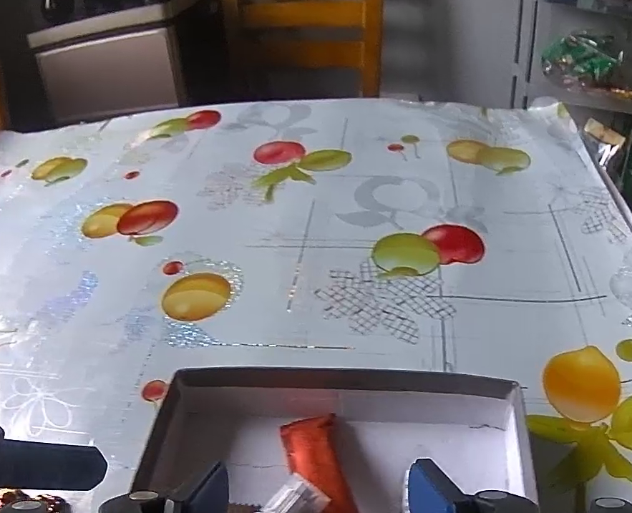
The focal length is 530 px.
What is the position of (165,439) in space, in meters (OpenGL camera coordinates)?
(-0.083, -0.098, -0.272)

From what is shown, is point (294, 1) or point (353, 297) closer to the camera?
point (353, 297)

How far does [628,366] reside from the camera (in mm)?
299

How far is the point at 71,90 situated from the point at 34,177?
75.3 centimetres

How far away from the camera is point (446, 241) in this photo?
16.85 inches

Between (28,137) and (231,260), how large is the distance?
0.516m

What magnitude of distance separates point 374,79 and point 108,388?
3.935 ft

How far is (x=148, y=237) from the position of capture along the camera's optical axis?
47.1 cm

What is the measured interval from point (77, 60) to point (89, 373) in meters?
1.106

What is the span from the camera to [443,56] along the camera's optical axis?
141.2 centimetres

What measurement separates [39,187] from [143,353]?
349 mm

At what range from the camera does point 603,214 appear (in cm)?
41.6

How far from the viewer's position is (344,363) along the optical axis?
0.335 meters

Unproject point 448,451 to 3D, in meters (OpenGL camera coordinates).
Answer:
(0.074, -0.106, -0.274)

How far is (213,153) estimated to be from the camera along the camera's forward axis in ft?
1.927

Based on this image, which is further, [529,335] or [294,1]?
[294,1]

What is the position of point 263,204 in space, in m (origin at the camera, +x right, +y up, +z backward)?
(-0.049, 0.049, -0.495)

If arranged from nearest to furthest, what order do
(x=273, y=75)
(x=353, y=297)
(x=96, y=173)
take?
(x=353, y=297) → (x=96, y=173) → (x=273, y=75)

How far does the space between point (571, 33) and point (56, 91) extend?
1.338 metres

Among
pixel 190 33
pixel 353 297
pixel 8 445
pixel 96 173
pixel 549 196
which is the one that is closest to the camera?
pixel 8 445

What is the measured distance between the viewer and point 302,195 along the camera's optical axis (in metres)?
0.501

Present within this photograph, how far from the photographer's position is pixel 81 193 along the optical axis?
1.826 ft

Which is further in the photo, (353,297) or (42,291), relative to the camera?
(42,291)
